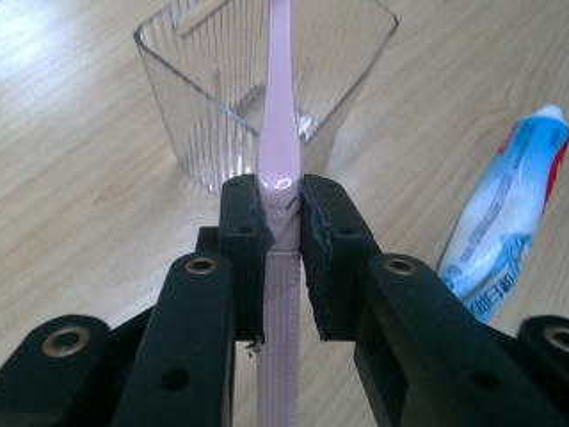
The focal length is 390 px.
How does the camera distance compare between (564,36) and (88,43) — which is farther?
(564,36)

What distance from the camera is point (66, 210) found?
249 mm

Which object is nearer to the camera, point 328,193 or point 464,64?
point 328,193

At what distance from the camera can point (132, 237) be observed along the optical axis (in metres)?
0.249

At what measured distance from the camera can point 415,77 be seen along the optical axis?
0.337 m

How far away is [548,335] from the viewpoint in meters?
0.064

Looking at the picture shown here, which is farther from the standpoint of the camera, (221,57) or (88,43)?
(88,43)

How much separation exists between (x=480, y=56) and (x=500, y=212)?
0.577ft

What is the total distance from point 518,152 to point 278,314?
0.252 m

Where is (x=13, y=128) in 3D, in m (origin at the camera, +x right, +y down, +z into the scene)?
(-0.199, -0.062, 0.267)

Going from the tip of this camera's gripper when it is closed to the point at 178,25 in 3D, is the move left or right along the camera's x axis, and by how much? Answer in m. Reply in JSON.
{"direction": "left", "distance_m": 0.055}

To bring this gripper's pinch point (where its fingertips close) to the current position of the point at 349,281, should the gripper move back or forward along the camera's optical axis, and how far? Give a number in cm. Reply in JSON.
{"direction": "back", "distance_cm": 2.9}

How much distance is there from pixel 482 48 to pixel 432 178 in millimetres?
153

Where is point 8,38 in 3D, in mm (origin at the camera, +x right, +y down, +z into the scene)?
(-226, -144, 297)

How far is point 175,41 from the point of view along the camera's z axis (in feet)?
0.646

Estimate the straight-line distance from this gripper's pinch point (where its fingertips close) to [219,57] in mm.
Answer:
168

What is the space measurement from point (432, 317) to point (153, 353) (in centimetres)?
4.4

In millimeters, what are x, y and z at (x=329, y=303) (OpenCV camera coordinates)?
(10, 19, 84)

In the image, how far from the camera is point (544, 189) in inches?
10.43

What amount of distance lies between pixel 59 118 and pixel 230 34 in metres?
0.146

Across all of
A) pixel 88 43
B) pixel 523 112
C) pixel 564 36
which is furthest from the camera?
pixel 564 36

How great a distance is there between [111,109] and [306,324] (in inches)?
8.36

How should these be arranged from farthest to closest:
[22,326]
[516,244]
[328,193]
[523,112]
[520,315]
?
[523,112]
[520,315]
[516,244]
[22,326]
[328,193]

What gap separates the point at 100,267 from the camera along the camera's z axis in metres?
0.239

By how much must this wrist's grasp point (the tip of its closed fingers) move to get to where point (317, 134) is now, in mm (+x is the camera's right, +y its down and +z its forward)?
(16, -43, 89)

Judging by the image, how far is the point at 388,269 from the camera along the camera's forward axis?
7.8 cm

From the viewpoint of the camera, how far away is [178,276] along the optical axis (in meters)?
0.071
